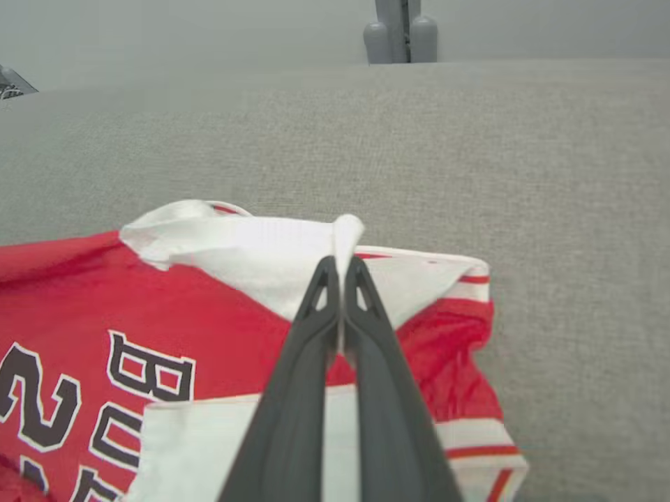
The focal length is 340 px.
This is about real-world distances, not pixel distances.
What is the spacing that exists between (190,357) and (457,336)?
136mm

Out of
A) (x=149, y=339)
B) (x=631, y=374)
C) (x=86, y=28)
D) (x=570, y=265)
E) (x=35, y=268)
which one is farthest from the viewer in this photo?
(x=86, y=28)

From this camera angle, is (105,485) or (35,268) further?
(35,268)

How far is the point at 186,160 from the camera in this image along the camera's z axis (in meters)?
0.266

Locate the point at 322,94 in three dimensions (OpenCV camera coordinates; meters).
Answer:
(-0.010, -0.126, 0.274)

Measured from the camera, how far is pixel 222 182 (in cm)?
24.3

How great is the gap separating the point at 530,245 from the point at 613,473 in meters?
0.100

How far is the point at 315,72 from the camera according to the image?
30.1cm

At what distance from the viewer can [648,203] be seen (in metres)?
0.165

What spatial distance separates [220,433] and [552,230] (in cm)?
19.0

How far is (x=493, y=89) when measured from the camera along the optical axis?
0.760 ft

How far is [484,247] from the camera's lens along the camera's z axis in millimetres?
174

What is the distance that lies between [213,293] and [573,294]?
0.605ft

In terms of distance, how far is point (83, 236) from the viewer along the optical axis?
0.831 feet

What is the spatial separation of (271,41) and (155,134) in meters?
0.381

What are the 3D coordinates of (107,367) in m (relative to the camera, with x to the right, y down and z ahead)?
(-0.129, 0.066, 0.195)

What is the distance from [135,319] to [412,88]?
0.803ft

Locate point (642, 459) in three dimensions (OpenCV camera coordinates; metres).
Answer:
(0.118, 0.081, 0.122)

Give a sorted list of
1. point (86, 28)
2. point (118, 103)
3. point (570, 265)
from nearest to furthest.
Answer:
point (570, 265), point (118, 103), point (86, 28)

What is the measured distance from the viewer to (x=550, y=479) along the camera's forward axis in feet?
0.416

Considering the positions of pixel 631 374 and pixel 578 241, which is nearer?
pixel 631 374

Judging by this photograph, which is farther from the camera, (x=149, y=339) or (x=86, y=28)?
(x=86, y=28)

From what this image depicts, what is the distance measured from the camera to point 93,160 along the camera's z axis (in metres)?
0.301
